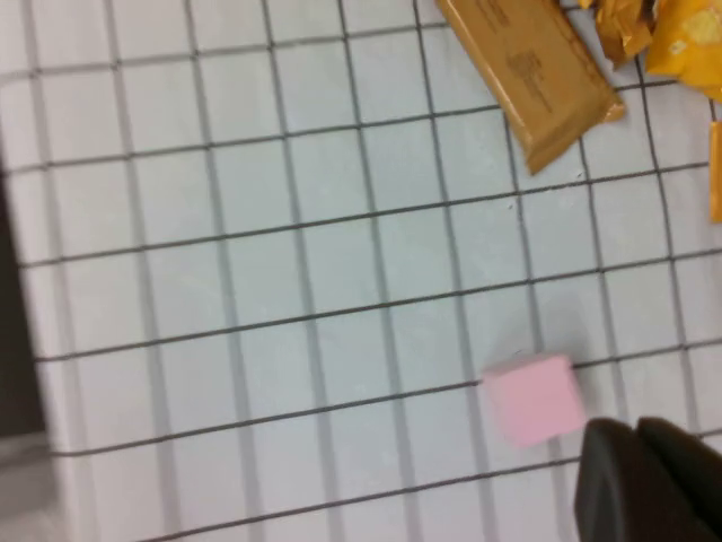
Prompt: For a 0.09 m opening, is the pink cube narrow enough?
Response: Yep

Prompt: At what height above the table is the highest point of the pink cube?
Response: 0.039 m

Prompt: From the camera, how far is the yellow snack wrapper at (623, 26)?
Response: 0.347 m

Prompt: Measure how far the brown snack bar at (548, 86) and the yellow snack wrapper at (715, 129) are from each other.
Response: 0.107 m

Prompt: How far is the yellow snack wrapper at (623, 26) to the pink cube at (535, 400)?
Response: 0.193 m

